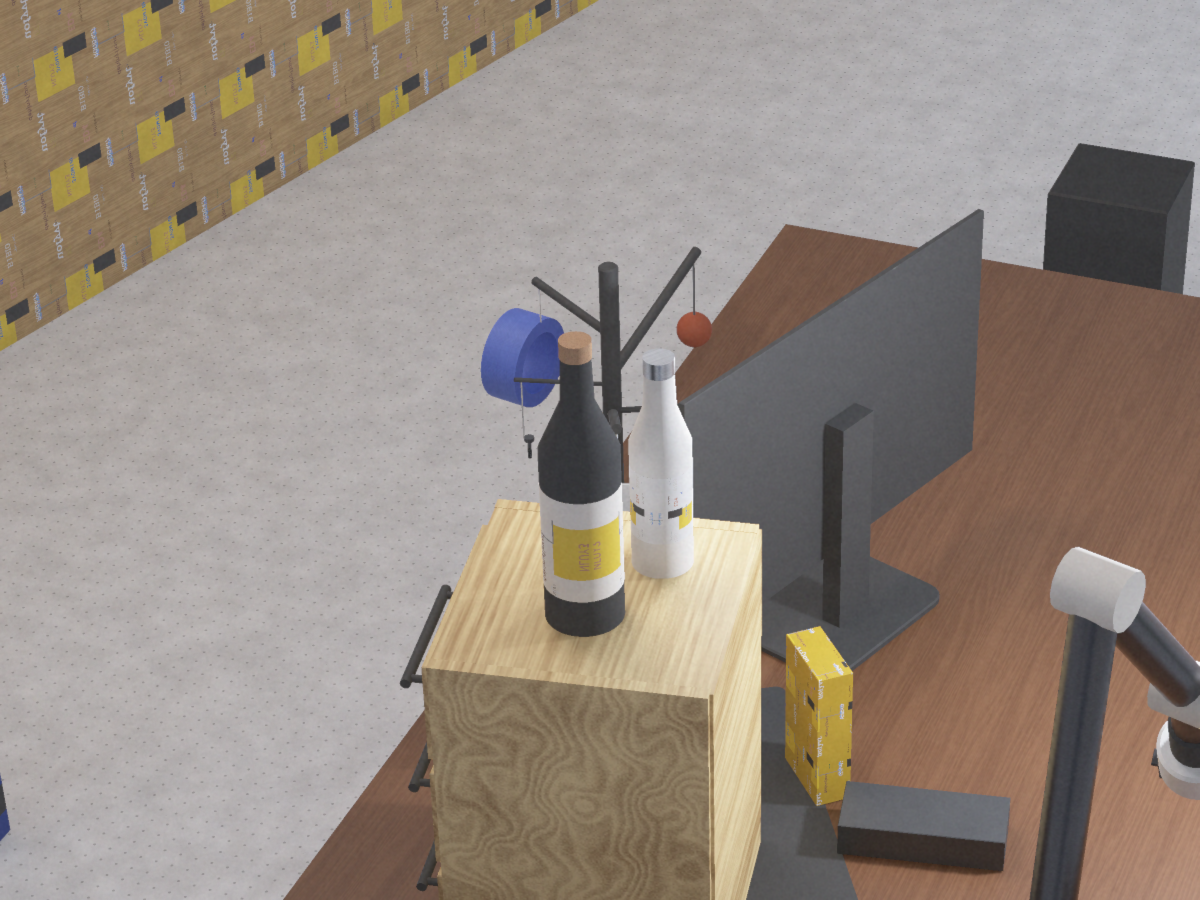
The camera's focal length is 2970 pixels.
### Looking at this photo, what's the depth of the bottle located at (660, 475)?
9.1 feet.

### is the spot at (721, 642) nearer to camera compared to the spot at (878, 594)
Yep.

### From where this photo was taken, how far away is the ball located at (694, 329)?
11.6 feet.

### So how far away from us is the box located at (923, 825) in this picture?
10.1 feet.

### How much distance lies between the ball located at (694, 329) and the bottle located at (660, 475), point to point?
2.6 feet.

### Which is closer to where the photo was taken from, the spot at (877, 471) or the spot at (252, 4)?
The spot at (877, 471).

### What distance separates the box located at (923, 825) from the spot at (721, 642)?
1.5 feet.

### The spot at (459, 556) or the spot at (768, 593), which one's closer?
The spot at (768, 593).

